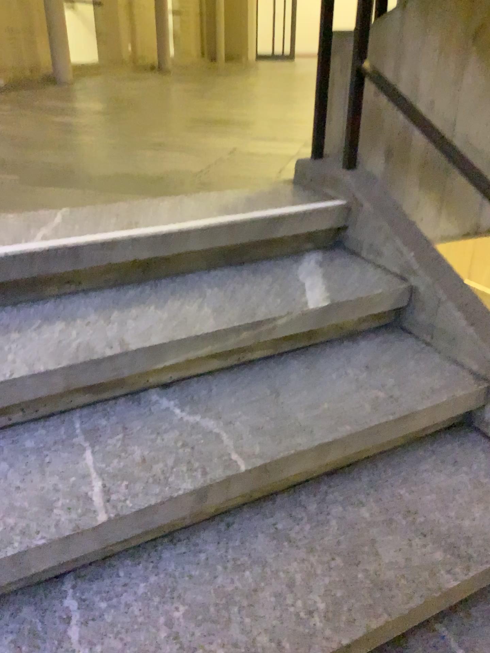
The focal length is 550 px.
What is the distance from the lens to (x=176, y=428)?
1.24 metres

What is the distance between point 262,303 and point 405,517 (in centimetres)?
63

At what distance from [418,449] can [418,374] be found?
19cm

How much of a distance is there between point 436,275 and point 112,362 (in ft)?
2.98

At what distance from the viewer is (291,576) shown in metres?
1.07

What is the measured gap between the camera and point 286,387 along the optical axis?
1.38 m

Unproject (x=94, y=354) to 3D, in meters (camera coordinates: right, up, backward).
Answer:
(-0.34, -0.08, -1.23)

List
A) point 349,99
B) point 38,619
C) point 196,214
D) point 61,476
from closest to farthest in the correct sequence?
point 38,619
point 61,476
point 196,214
point 349,99

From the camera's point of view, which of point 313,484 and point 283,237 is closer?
point 313,484

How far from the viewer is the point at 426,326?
158 centimetres

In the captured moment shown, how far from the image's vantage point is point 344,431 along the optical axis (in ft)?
4.10

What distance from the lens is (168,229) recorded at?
1556 millimetres

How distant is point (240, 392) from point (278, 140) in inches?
72.7

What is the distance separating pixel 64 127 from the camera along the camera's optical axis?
10.4 feet

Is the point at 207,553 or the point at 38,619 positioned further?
the point at 207,553

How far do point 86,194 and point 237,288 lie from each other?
69 centimetres

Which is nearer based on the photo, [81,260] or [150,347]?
[150,347]

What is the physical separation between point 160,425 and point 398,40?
142 cm

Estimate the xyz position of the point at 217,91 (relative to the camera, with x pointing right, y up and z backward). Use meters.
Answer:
(-0.23, 1.96, -4.70)

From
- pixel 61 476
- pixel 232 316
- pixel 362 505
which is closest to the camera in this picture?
pixel 61 476

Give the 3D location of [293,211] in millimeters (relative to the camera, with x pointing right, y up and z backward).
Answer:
(154, 336, -1703)

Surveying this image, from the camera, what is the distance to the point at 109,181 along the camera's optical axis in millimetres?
2033

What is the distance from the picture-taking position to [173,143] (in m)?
2.77
